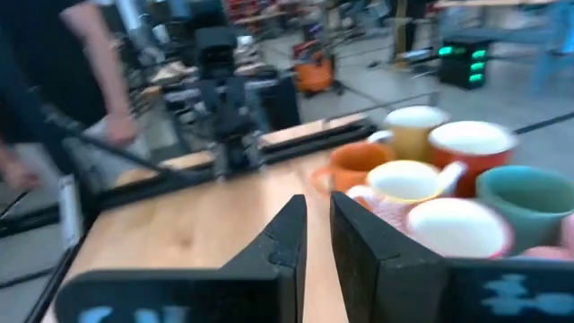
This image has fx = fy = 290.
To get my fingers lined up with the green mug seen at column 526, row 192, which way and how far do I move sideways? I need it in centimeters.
Maybe 27.0 centimeters to the right.

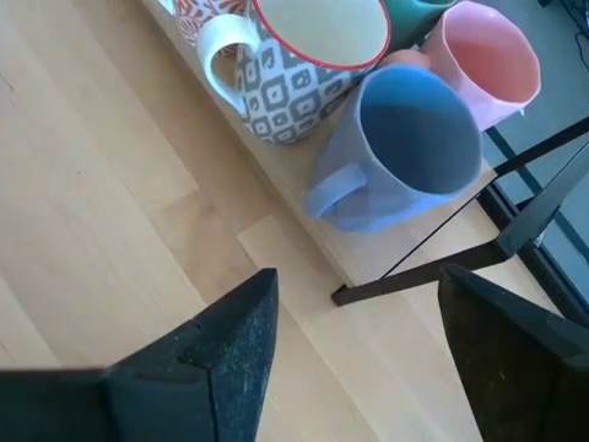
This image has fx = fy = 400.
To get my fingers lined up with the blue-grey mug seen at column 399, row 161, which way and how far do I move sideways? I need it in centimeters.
Maybe 4.4 centimeters to the right.

